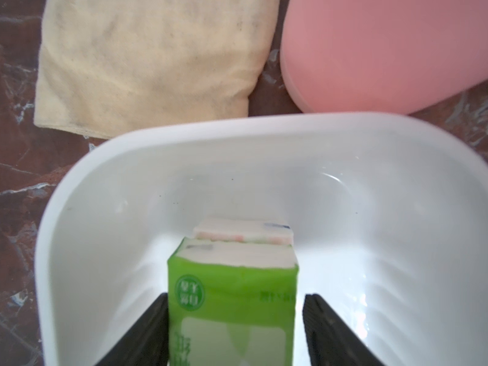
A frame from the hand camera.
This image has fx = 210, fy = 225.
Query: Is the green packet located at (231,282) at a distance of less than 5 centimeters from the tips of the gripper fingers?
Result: yes
